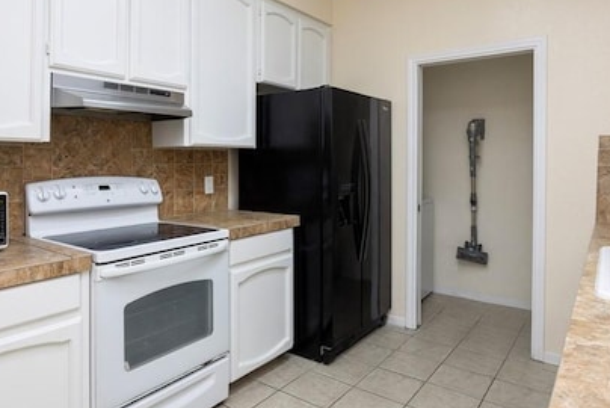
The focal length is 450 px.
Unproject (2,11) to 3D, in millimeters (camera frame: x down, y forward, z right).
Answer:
(-706, 1485, -1113)

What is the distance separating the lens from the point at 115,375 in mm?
1662

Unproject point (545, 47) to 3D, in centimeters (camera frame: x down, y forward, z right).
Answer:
(-92, 266, 139)

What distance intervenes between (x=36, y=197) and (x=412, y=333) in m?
2.52

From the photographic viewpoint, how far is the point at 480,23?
283cm

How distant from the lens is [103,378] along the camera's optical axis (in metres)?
1.62

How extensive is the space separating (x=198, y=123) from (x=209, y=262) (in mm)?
745

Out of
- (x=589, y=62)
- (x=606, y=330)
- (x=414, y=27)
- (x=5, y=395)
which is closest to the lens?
(x=606, y=330)

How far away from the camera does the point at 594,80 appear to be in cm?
257

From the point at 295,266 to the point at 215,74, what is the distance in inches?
48.0

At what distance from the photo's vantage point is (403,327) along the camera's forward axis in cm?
332

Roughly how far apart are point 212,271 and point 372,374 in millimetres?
1155

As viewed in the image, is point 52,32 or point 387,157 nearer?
point 52,32

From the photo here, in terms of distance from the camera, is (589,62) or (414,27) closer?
(589,62)

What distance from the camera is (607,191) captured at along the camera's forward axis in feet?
8.42

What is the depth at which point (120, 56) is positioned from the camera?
1.87 metres

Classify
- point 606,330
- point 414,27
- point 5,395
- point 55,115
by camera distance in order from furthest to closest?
point 414,27
point 55,115
point 5,395
point 606,330

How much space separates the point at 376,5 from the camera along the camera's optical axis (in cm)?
319

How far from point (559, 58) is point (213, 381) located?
101 inches

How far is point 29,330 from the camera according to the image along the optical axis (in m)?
1.40

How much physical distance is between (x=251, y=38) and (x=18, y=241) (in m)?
1.67

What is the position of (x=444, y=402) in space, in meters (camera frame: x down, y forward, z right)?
(0.96, 2.36, 0.67)

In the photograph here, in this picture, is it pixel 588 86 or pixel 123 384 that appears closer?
pixel 123 384
